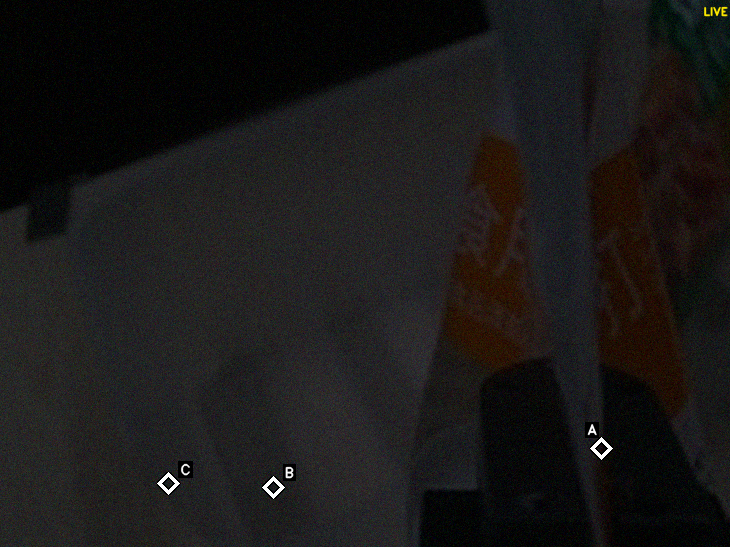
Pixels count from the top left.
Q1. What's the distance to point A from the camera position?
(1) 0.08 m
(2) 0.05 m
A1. 1

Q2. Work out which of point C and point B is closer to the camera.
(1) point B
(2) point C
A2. 2

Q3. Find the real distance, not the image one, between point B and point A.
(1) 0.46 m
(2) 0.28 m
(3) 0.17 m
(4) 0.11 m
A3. 2

